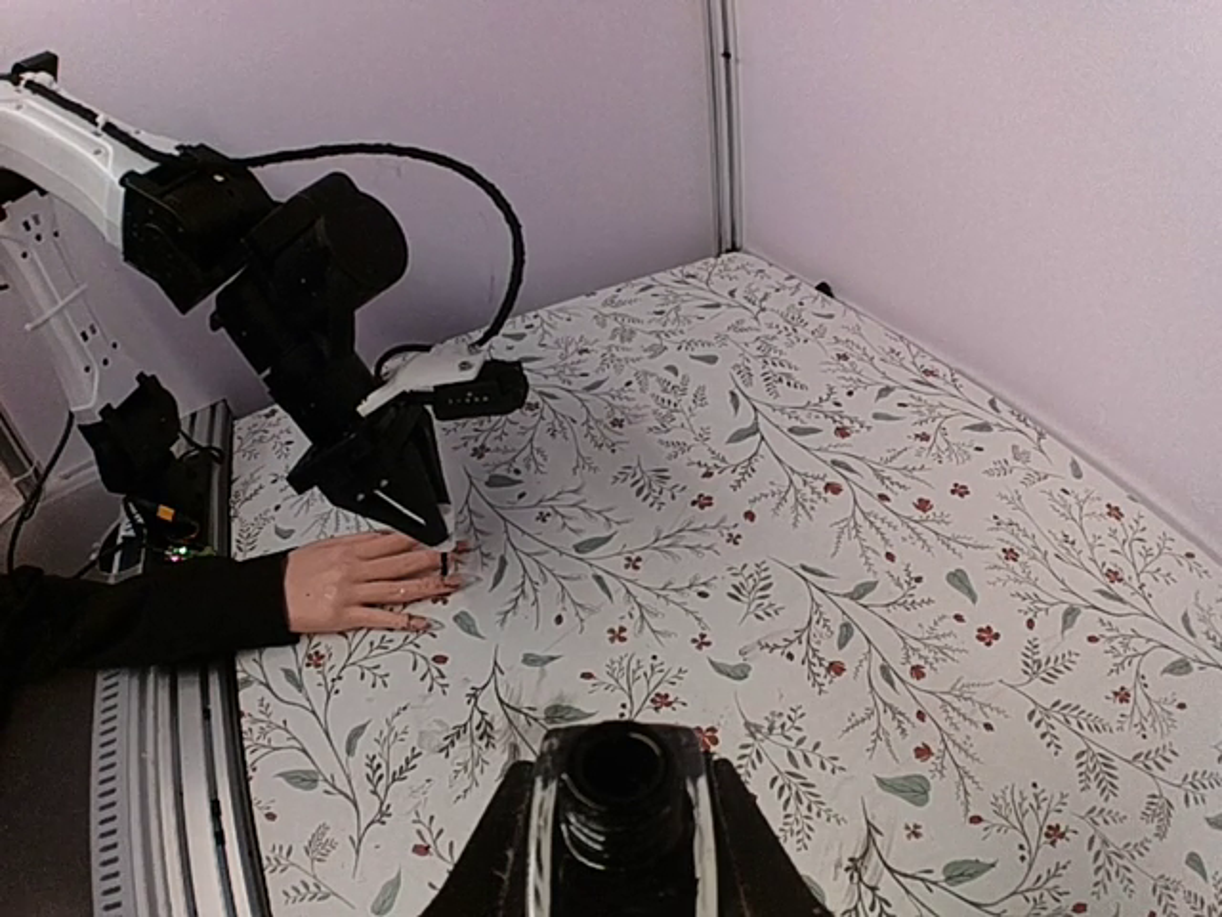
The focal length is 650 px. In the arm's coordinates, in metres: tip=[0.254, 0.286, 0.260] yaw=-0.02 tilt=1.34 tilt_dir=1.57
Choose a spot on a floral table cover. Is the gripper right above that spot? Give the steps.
Floral table cover: at (760, 530)
Spot straight below the gripper: (621, 787)
Offset right in the picture ≈ 0.086 m
Offset up in the picture ≈ 0.293 m
Picture right, in the arm's axes = (cos(yaw), sin(yaw)) = (cos(-0.02), sin(-0.02)) = (1.000, -0.020)
Picture up, in the arm's axes = (-sin(yaw), cos(yaw)) = (0.020, 1.000)
Move = offset right × picture right + offset up × picture up = 0.086 × (1.000, -0.020) + 0.293 × (0.020, 1.000) = (0.092, 0.291) m
New position = tip + move = (0.254, 0.286) + (0.092, 0.291) = (0.346, 0.577) m
Length of the move = √(0.092² + 0.291²) = 0.305 m
Lined up (within 0.02 m)? 0.305 ≥ 0.02, so no
